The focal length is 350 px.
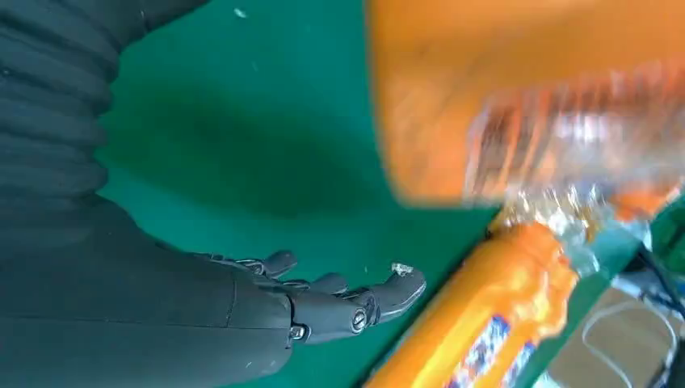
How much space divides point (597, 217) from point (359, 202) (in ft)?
1.269

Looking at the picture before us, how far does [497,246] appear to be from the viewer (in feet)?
1.090

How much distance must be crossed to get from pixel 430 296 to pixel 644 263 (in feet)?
1.887

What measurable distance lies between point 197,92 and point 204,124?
0.015 metres

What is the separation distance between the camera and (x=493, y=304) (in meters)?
0.307

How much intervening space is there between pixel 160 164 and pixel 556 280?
362mm

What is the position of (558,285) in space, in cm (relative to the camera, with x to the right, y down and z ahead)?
(21.5, 8.9, 34.5)

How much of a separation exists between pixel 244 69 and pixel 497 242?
0.280m

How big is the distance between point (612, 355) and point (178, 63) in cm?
76.0

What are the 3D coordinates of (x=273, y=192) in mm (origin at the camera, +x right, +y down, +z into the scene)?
(-41, -2, 209)

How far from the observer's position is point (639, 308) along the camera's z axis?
602 millimetres

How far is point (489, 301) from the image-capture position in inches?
12.05

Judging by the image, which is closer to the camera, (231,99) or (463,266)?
(231,99)

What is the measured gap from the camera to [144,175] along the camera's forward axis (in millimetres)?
168

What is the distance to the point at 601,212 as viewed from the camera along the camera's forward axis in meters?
0.448

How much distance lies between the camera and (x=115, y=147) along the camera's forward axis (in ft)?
0.516

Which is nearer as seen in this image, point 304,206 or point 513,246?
point 304,206

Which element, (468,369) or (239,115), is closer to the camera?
(239,115)

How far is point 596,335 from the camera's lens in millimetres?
611

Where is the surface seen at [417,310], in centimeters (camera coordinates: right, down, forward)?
(7.2, 11.1, 33.9)

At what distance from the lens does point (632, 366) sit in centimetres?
57.0
